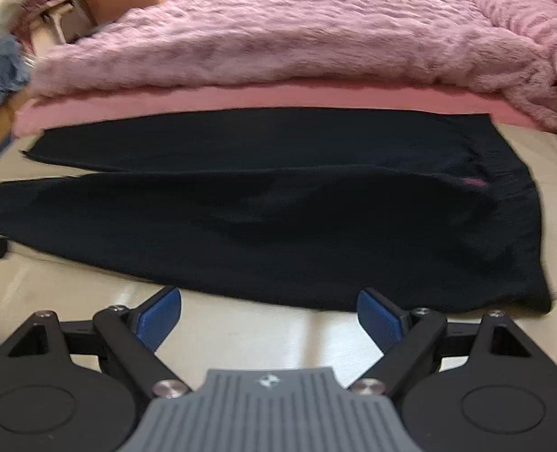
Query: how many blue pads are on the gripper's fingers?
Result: there are two blue pads.
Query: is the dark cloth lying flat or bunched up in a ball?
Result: it's lying mostly flat, with a fold along it.
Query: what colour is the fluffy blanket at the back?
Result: light pink
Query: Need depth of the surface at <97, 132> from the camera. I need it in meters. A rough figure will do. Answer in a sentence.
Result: I'd say 0.56 metres.
